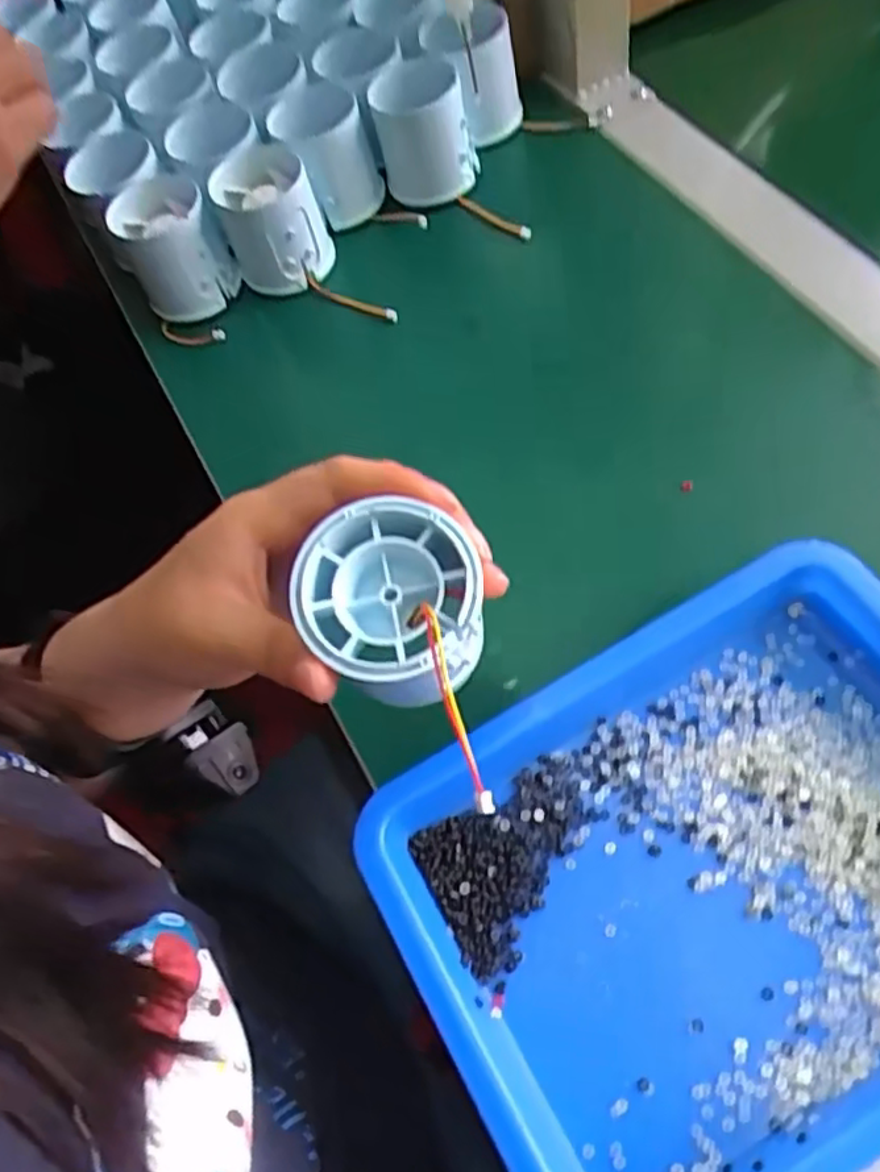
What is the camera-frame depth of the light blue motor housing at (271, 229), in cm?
44.1
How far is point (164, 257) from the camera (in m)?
0.415
